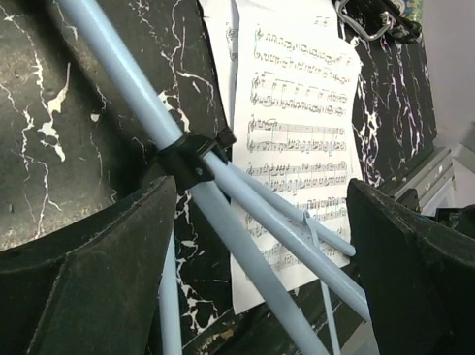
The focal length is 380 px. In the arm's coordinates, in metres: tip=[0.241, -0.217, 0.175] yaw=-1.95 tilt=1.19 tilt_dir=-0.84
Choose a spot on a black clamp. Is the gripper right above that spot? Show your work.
Black clamp: pixel (180, 161)
Where the gripper would land: (88, 184)
Error right in the image ~ 0.030 m
Error up in the image ~ 0.015 m
Image right, in the arm's axes = (cos(yaw), sin(yaw)) = (cos(-1.95), sin(-1.95)) = (-0.370, -0.929)
Image up, in the arm's axes = (-sin(yaw), cos(yaw)) = (0.929, -0.370)
Move = error right * image right + error up * image up = 0.030 * (-0.370, -0.929) + 0.015 * (0.929, -0.370) = (0.003, -0.033) m
Target = tip + move = (0.241, -0.217) + (0.003, -0.033) = (0.244, -0.250) m
Length of the move = sqrt(0.003**2 + (-0.033)**2) = 0.033 m
Lined up (within 0.02 m)? 0.033 >= 0.02, so no
